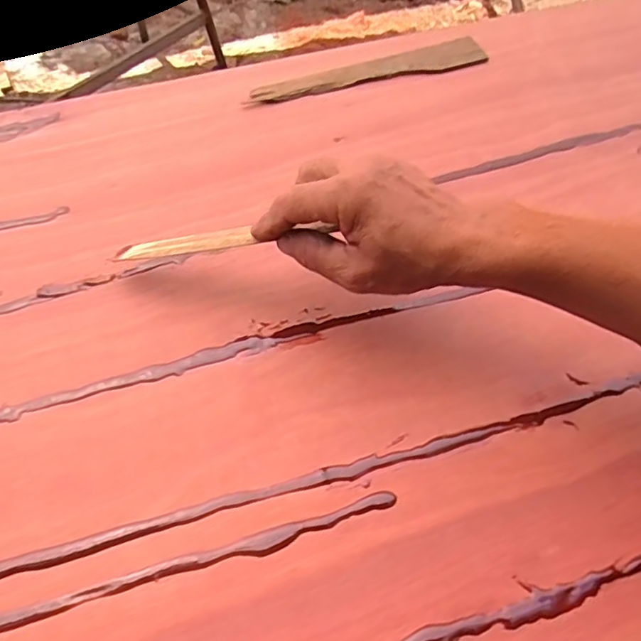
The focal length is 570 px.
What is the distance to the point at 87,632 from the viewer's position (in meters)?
0.306

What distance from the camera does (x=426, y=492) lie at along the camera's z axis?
35.1cm

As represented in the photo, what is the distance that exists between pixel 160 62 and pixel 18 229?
202.6cm

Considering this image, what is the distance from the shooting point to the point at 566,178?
0.502 metres

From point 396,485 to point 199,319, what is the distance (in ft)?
0.587

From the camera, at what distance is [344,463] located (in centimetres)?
35.7

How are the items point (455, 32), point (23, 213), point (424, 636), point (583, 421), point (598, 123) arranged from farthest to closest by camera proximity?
1. point (455, 32)
2. point (598, 123)
3. point (23, 213)
4. point (583, 421)
5. point (424, 636)

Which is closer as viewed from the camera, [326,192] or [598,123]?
[326,192]

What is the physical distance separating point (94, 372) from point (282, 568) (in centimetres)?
17.8

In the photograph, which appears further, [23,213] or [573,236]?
[23,213]

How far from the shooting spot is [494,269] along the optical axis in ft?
1.065

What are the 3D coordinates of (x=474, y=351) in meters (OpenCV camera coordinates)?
(0.108, 0.022, 0.400)

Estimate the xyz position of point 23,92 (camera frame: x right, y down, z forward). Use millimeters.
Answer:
(-1110, -855, 2133)

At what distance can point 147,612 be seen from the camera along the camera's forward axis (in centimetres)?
31.1

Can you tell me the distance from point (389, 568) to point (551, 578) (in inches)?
3.67

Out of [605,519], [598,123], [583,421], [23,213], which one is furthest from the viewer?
[598,123]

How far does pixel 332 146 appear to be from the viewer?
1.682 feet

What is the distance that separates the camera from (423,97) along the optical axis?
21.45 inches

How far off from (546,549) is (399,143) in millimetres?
351

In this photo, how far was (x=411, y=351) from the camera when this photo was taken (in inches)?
15.86

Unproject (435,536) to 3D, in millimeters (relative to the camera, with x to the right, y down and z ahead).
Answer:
(69, 128, 338)

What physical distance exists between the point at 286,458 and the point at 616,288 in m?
0.214

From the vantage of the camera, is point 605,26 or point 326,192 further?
point 605,26
